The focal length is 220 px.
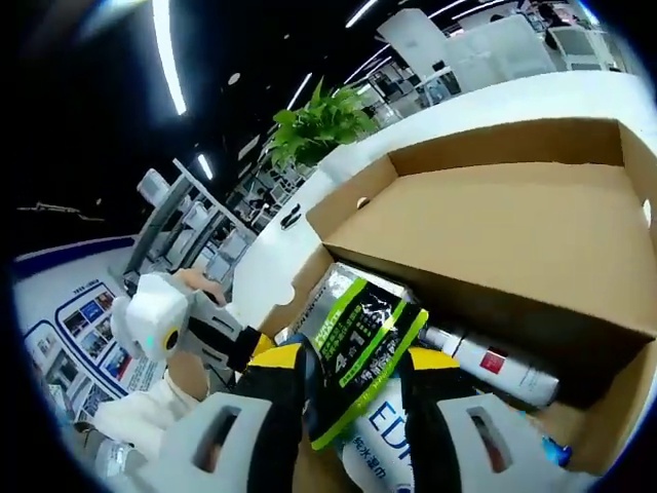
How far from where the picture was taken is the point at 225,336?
184mm

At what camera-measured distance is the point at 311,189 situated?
0.809 metres

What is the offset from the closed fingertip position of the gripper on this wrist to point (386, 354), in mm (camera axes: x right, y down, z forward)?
(13, 6, -13)

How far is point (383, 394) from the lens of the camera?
0.099 meters

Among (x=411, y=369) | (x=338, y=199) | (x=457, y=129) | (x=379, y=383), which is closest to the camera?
(x=411, y=369)

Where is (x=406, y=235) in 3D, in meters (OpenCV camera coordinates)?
(0.046, -0.011, 0.156)

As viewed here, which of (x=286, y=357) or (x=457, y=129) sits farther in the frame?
(x=457, y=129)

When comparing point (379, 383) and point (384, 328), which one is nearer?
point (379, 383)

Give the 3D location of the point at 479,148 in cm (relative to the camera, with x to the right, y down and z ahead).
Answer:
(13.7, -10.4, 16.9)

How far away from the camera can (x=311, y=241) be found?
46.8 centimetres

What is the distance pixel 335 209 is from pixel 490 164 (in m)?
0.183

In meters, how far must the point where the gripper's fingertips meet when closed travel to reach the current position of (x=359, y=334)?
0.011

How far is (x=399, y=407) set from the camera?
0.291 feet

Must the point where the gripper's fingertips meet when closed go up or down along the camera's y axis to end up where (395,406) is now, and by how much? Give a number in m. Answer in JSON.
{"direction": "down", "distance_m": 0.027}

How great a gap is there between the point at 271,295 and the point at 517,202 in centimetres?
41.8

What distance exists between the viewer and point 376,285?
0.163 m

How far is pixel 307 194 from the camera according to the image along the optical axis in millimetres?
792

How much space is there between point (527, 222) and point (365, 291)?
12.3 centimetres

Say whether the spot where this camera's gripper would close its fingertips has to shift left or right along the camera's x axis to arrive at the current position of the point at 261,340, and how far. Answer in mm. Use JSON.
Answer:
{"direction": "left", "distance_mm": 99}

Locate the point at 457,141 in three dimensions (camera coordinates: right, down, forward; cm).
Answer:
(12.0, -11.7, 18.6)

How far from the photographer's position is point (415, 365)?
81 millimetres

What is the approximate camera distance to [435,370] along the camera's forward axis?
76mm

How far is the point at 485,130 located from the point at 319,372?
0.256 meters

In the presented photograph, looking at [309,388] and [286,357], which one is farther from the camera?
[309,388]

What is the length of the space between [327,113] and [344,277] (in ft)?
1.685

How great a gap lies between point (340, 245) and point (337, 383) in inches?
4.92

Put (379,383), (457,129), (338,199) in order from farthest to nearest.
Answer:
(457,129), (338,199), (379,383)
